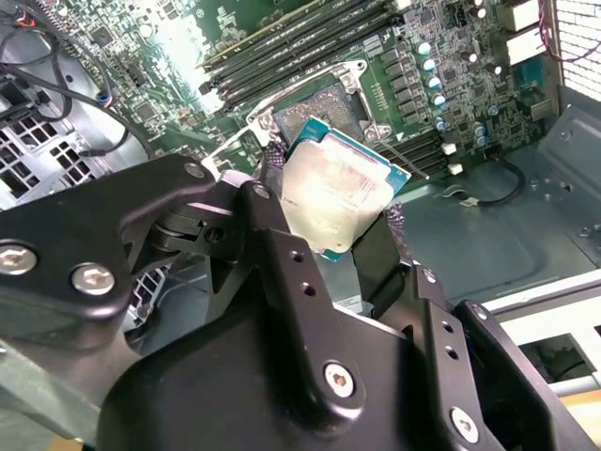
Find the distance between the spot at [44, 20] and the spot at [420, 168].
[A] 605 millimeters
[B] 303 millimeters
B

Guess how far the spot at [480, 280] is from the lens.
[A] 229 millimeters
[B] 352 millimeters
A

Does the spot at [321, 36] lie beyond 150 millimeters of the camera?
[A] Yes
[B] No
A

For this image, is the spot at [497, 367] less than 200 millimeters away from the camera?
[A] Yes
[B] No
A

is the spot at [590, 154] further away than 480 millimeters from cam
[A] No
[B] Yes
A

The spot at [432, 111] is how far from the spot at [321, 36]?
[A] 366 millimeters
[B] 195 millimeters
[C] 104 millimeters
C

